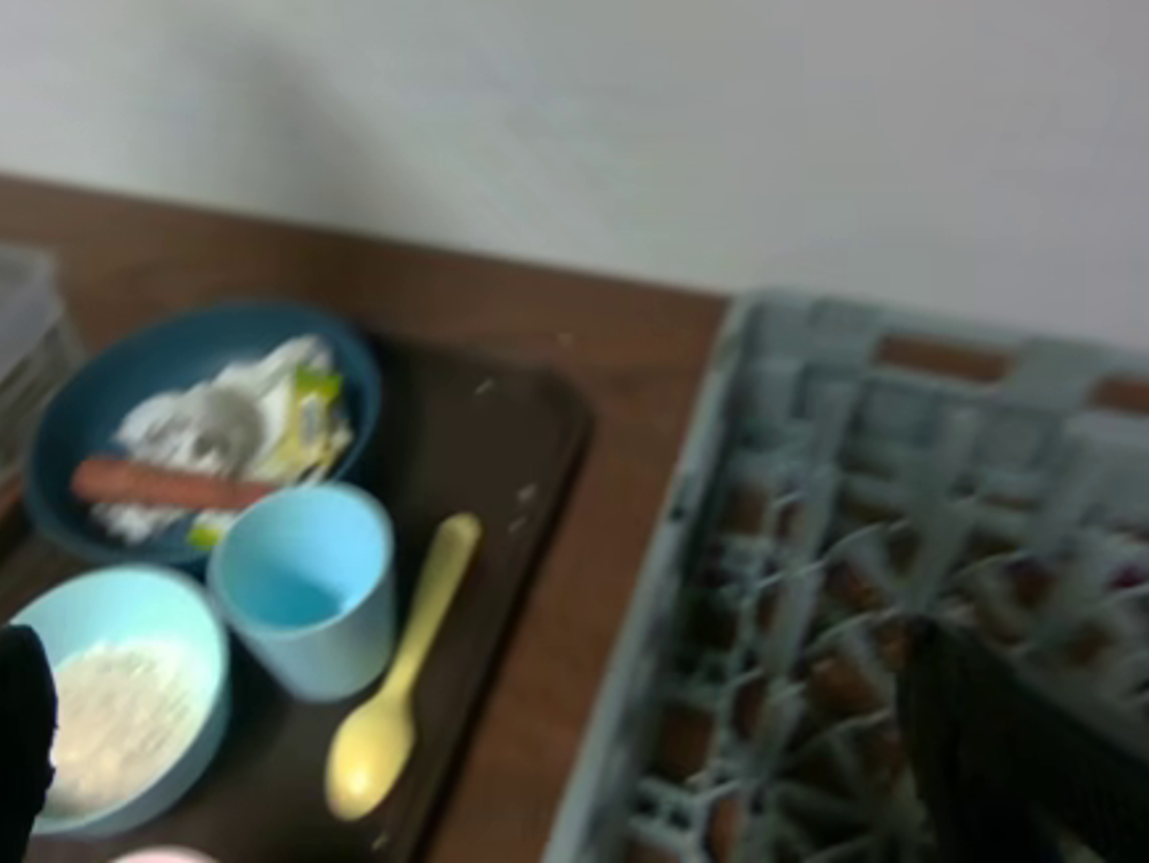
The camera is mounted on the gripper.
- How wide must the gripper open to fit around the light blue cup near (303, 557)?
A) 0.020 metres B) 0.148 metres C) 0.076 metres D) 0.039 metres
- C)
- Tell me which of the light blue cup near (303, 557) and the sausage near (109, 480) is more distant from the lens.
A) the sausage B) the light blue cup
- A)
